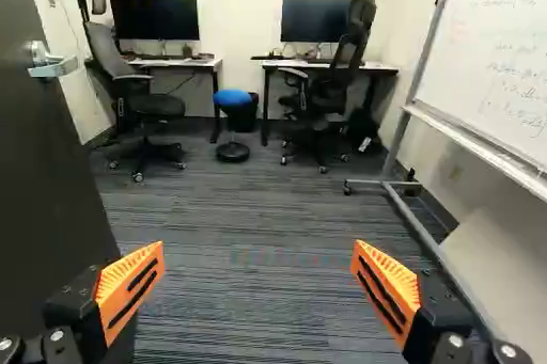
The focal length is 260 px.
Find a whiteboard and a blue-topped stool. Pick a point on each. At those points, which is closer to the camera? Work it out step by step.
Whiteboard: pixel (503, 73), depth ≈ 94.5 cm
Blue-topped stool: pixel (237, 104), depth ≈ 206.1 cm
Compare the depths: 94.5 < 206.1
Closer to the camera: whiteboard
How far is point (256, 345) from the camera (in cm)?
103.7
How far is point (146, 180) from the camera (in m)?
2.070
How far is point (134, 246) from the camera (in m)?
1.471
